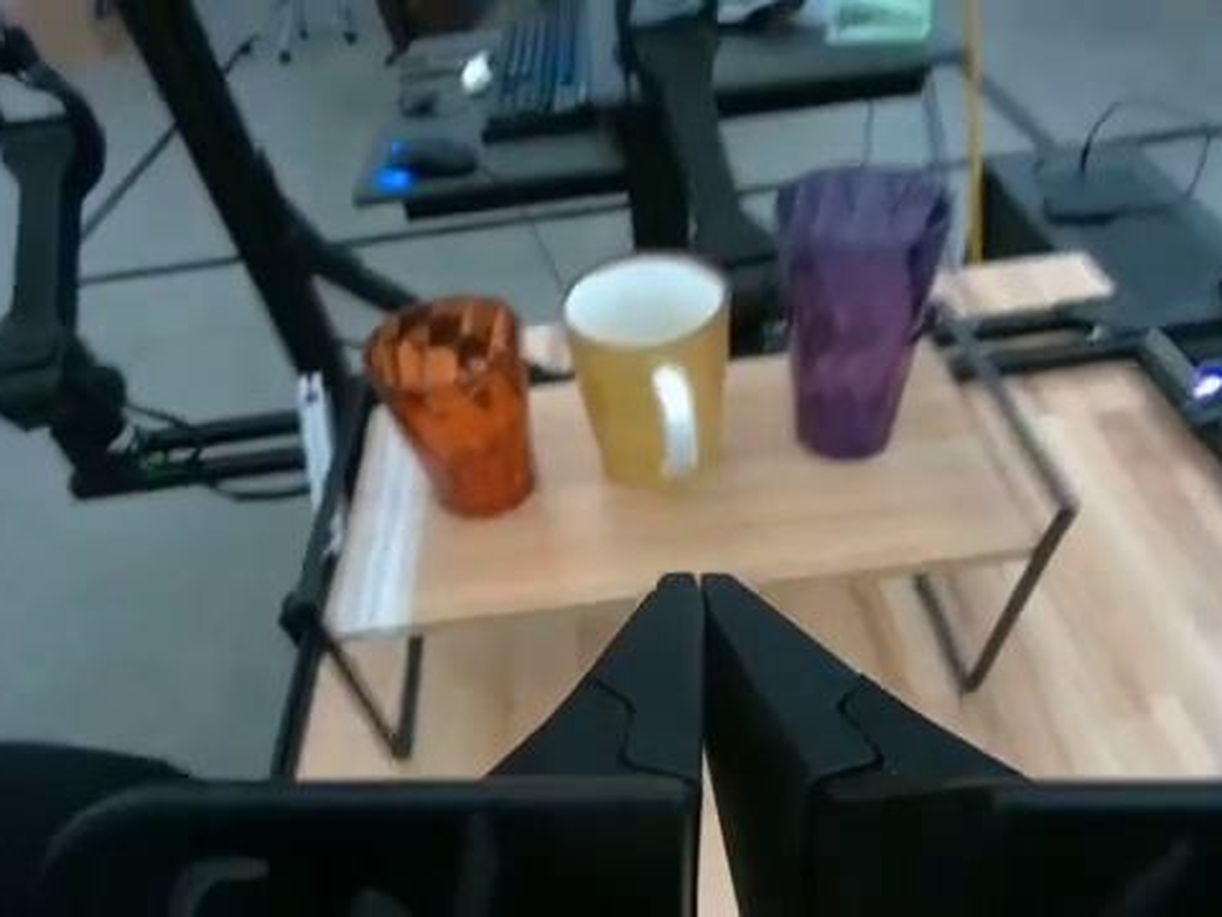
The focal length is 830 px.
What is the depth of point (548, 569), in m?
0.491
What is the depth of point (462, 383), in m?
0.458
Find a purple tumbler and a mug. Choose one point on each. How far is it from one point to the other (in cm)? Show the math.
Purple tumbler: at (866, 217), depth ≈ 44.5 cm
Mug: at (645, 306), depth ≈ 47.4 cm
Gap across the image ≈ 12.6 cm
Depth gap = 47.4 − 44.5 = 2.9 cm
Straight-line distance = √(gap across the image² + depth gap²) = √(12.6² + 2.9²) = 12.9 cm
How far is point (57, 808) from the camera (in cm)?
82.4
